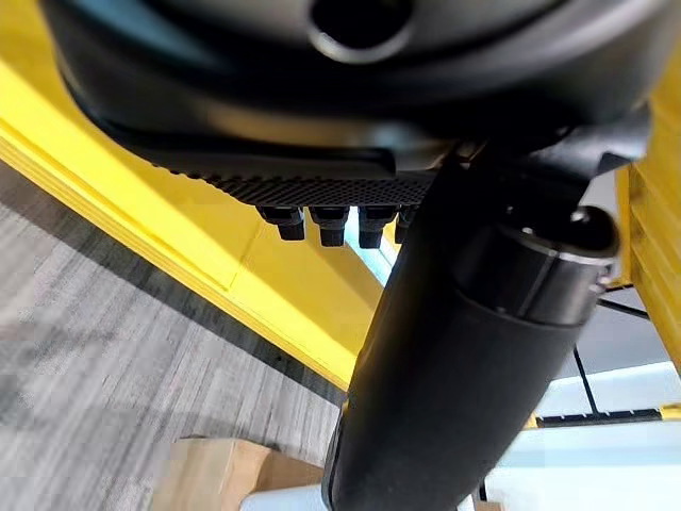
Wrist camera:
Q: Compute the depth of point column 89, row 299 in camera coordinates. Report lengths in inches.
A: I'd estimate 23.9 in.
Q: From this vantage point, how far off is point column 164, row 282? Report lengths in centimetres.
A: 74.2 cm from the camera.
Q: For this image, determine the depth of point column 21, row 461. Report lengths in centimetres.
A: That's 46.9 cm.
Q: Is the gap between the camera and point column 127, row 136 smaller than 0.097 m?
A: Yes
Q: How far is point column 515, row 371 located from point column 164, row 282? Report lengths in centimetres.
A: Around 82.1 cm.
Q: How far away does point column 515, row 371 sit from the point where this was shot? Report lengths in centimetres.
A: It's roughly 7.6 cm from the lens.
